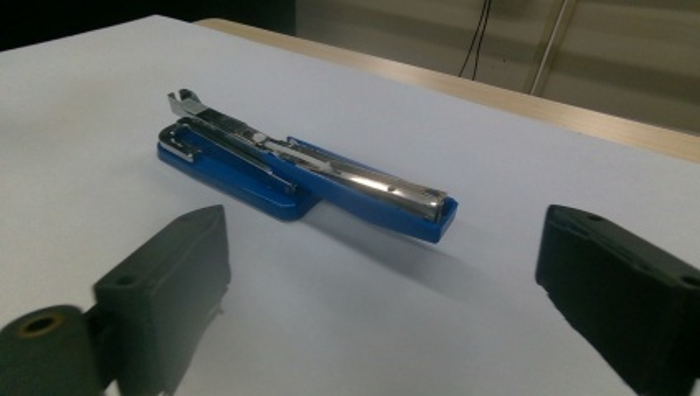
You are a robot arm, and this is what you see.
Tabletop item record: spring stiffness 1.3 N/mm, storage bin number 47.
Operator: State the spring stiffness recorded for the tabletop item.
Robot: The recorded spring stiffness is 1.3 N/mm.
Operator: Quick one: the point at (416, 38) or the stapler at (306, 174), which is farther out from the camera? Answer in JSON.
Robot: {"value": "point at (416, 38)"}
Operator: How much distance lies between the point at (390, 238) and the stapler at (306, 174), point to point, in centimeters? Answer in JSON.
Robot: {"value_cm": 6.0}
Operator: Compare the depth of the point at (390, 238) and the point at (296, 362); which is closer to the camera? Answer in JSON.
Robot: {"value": "point at (296, 362)"}
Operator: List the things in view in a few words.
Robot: Blue stapler, white tabletop, dark gripper fingers, cables
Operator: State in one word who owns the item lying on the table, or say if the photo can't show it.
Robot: Unknown
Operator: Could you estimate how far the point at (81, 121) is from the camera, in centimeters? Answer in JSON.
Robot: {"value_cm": 30.1}
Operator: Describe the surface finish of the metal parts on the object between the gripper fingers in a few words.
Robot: Smooth, shiny and reflective
